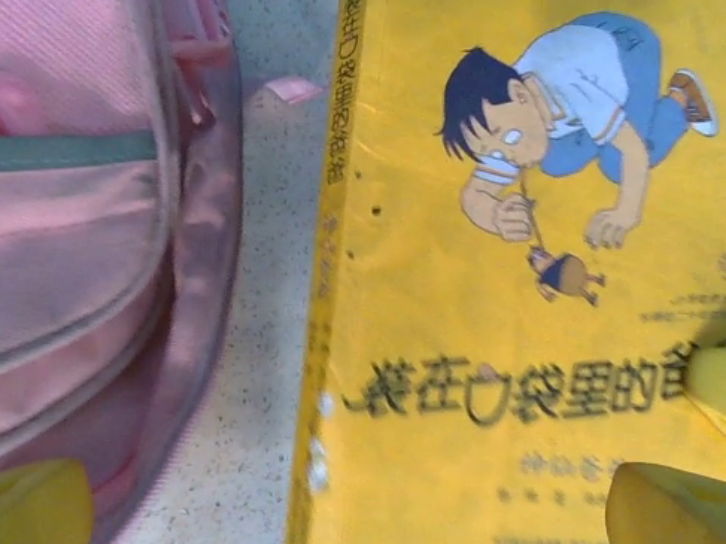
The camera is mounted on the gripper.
> For my depth test, please say which of the point at (170, 492) and the point at (397, 418) is the farther object.
The point at (170, 492)
> From this vantage point, how far off is the book at (532, 298)? A rough figure will do.
168 mm
> Tell me how far into the scene the point at (334, 520) sits, measured from the camera. A rough figure will do.
147 mm
> From where this photo was taken, how far away is the point at (491, 471)? A rough figure will do.
159 mm
> The point at (46, 51) — depth? A rough figure will do.
165 mm
> How far from the camera would you say the point at (632, 403) is? A rough figure will do.
171 mm
> Work out how far the point at (664, 261) is from the camera's viewpoint. A rough figure will do.
179 mm
